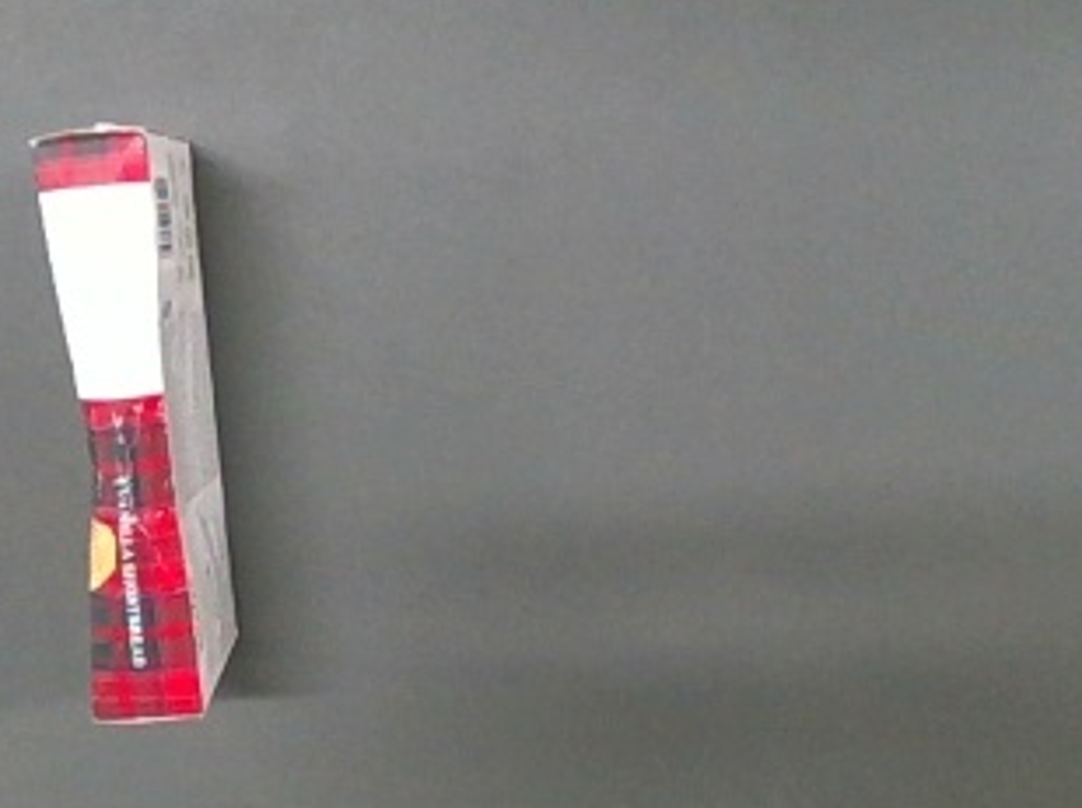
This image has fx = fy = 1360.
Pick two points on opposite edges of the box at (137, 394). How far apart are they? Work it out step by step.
True span ≈ 21.5 cm
Opposite edges: (109, 126), (172, 717)
Span in pixels = √((172 − 109)² + (717 − 126)²) = 594 px
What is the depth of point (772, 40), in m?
0.50
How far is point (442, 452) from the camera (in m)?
0.53
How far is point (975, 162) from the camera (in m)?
0.51
